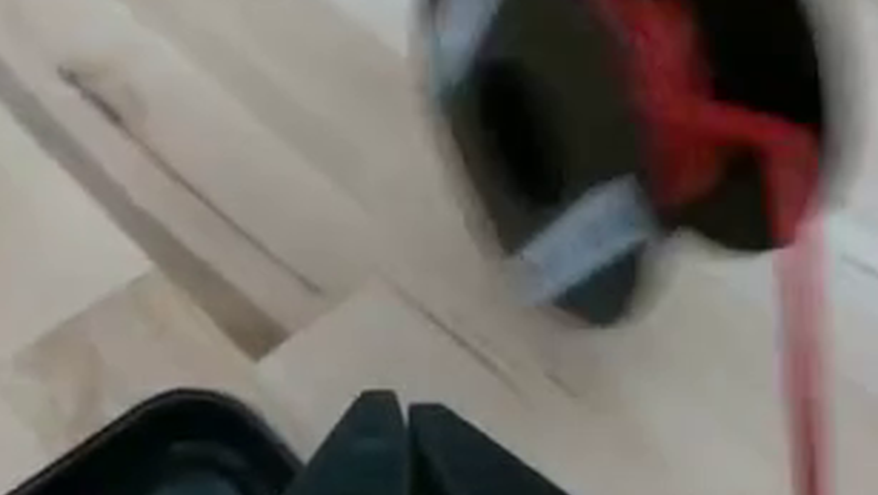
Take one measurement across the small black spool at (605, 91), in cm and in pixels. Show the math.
True size: about 5.8 cm
Edges: (458, 159), (801, 2)
Size in pixels = sqrt((801 - 458)^2 + (159 - 2)^2) = 377 px
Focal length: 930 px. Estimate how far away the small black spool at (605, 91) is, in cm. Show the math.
Distance = focal length * true size / size in pixels = 930 * 5.8 / 377 = 14.3 cm
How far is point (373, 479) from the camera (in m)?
0.08
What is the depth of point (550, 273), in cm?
15.7
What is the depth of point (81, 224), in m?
0.20
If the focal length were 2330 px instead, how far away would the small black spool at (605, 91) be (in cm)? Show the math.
Distance = focal length * true size / size in pixels = 2330 * 5.8 / 377 = 35.8 cm
